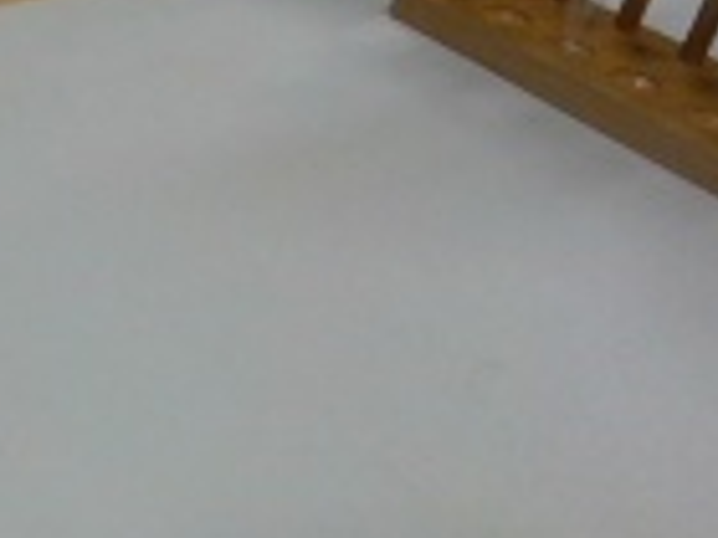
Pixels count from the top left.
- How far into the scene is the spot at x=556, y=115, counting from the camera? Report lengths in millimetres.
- approximately 449 mm
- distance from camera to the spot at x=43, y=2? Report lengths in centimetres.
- approximately 43.6 cm
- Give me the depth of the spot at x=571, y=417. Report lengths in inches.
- approximately 12.2 in
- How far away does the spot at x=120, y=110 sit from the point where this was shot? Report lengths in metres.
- approximately 0.385 m
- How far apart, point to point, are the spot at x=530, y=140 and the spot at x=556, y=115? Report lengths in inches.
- approximately 1.1 in
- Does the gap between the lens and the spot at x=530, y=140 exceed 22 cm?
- yes
